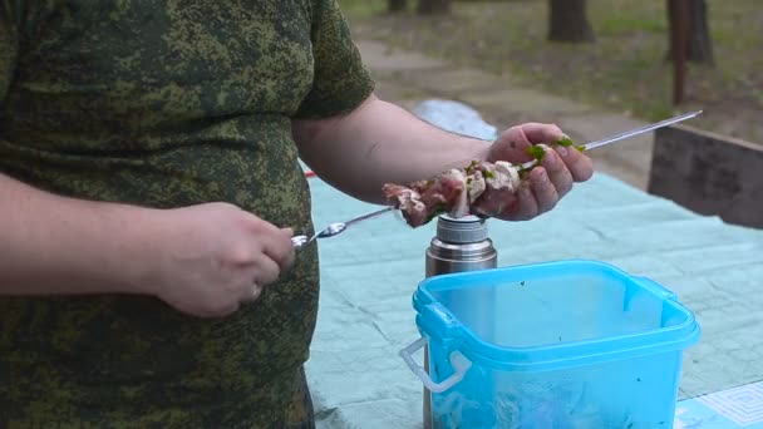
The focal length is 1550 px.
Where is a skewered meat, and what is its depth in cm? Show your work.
Location: (457, 192)
Edges: (390, 202), (518, 182)
Apparent size = sqrt((518 - 390)**2 + (202 - 182)**2) = 130 px
True size ~ 12.4 cm
Depth = focal length * true size / apparent size = 1550 * 12.4 / 130 = 147.8 cm
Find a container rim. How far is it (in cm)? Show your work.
Location: (551, 353)
Edges: (418, 325), (699, 335)
Apparent size = sqrt((699 - 418)**2 + (335 - 325)**2) = 281 px
True size ~ 27.4 cm
Depth = focal length * true size / apparent size = 1550 * 27.4 / 281 = 151.1 cm
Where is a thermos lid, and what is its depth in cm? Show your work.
Location: (461, 230)
Edges: (437, 228), (486, 231)
Apparent size = sqrt((486 - 437)**2 + (231 - 228)**2) = 49 px
True size ~ 5.6 cm
Depth = focal length * true size / apparent size = 1550 * 5.6 / 49 = 177.1 cm
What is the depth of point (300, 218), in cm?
141.8
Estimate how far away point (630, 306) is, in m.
1.649
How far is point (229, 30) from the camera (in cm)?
135.0
